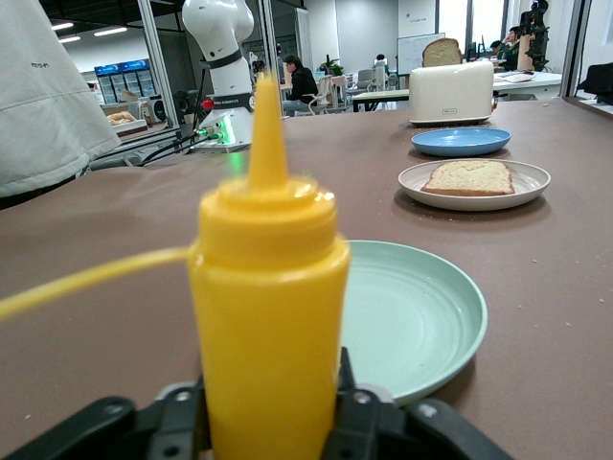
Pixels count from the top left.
(1) Nearer to camera: the point at x=579, y=169, or the point at x=90, y=338? Return JSON.
Solution: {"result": "point at x=90, y=338"}
(2) What's the camera's distance to the point at x=556, y=216? Give it in centimeters. Return JSON.
Solution: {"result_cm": 43.3}
(3) Of the point at x=116, y=370 and the point at x=429, y=149, is the latter farther from the camera? Return JSON.
Solution: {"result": true}
(4) How far off is the point at x=267, y=93 from whoever took this picture? Give it in centimeters. Return JSON.
Solution: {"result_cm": 8.2}
(5) Check whether the distance from the camera to the point at x=526, y=366 exceeds 49 centimeters. Return JSON.
Solution: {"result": false}
(6) How distant is the point at x=579, y=169 from the point at x=526, y=366? Give it in centimeters. Return JSON.
Solution: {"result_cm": 50.0}
(7) Distance between the point at x=267, y=93 and the point at x=90, y=338 please
Give it in centimeters. Return JSON.
Solution: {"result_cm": 30.8}
